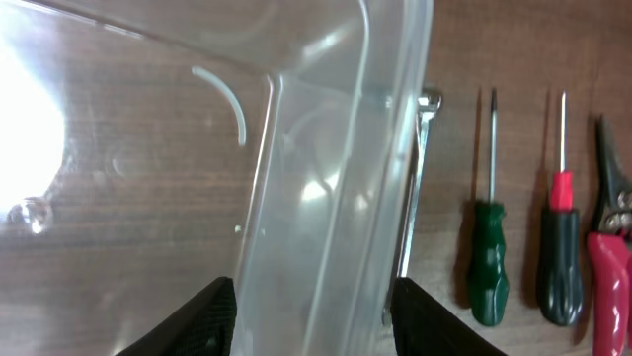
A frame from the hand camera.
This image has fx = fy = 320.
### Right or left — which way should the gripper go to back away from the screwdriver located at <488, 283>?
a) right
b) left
b

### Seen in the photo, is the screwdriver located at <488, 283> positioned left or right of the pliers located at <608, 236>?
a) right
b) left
b

